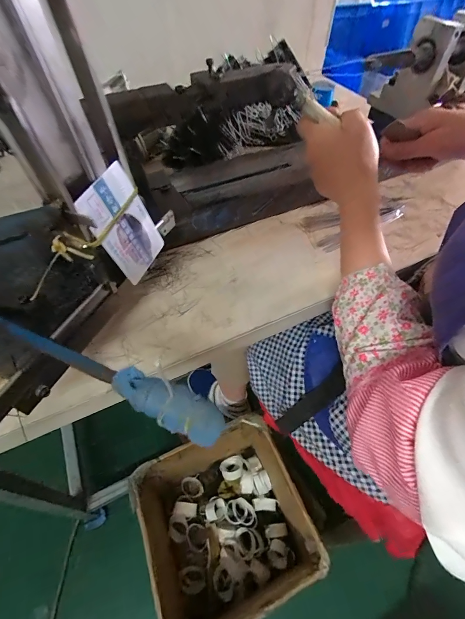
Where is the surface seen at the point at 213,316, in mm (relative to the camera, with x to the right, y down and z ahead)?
(-21, 8, 347)

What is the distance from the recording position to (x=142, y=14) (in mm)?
539

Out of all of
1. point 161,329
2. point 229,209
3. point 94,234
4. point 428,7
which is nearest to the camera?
point 94,234

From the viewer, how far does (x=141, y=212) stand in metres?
0.267

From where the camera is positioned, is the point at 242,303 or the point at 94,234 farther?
the point at 242,303

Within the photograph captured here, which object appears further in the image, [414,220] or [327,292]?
[414,220]

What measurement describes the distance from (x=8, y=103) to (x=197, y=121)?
314 mm

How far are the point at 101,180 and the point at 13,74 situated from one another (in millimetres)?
69

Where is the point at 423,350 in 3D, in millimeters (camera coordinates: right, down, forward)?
(155, 33, 253)

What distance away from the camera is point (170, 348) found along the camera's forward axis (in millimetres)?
323

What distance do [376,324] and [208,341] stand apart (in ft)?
0.534

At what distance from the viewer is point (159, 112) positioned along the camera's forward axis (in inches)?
12.79

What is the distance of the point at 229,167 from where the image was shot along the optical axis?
0.452 metres

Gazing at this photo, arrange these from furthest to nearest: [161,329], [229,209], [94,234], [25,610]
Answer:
[25,610], [229,209], [161,329], [94,234]

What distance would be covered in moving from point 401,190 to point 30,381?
55.4cm

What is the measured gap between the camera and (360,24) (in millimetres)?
1233

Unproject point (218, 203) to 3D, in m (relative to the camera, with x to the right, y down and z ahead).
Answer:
(-0.018, -0.138, 0.404)

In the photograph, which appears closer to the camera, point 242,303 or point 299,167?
point 242,303

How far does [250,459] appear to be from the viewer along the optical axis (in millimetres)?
821

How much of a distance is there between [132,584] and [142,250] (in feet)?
2.796

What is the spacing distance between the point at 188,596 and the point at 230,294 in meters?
0.685

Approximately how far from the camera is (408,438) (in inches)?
7.11

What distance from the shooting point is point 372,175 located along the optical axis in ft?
0.983
